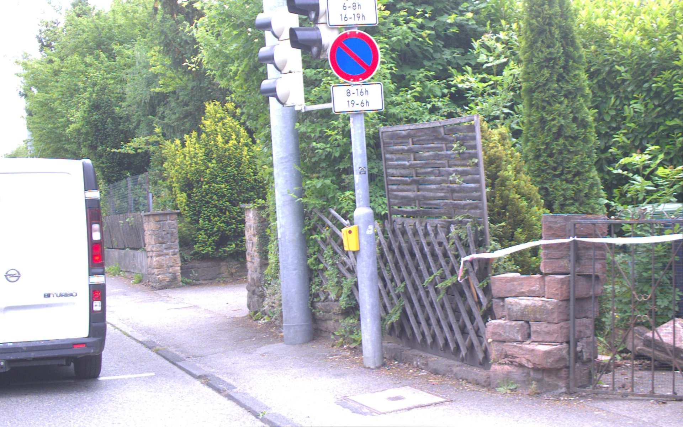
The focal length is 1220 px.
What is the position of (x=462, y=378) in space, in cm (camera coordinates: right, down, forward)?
(90, 123, 887)

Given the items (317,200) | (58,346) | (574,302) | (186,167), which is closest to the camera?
(574,302)

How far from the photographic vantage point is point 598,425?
7.19m

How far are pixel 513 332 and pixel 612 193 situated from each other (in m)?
2.37

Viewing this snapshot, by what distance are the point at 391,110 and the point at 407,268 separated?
1.29 metres

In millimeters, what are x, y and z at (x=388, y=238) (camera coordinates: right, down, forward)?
(416, 246, 10180)

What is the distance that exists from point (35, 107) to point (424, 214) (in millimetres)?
25402

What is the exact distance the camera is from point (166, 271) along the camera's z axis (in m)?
20.4

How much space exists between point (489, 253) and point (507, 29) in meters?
4.52

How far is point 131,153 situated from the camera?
27050mm

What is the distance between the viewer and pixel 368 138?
11.5 metres

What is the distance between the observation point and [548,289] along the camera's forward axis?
8.03m

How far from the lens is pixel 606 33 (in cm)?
1191

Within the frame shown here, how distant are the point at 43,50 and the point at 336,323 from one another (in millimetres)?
24383

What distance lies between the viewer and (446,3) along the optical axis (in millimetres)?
12258

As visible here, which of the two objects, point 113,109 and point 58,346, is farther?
point 113,109

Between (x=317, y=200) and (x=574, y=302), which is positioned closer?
(x=574, y=302)

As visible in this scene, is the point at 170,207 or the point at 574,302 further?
the point at 170,207

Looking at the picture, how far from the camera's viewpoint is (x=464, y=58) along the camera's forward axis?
12.6m

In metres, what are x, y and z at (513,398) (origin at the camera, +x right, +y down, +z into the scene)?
(1.16, 1.25, 8.12)

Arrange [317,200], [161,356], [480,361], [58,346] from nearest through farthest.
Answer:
[480,361]
[58,346]
[317,200]
[161,356]

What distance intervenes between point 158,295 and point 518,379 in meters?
11.8

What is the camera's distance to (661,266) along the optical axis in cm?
936
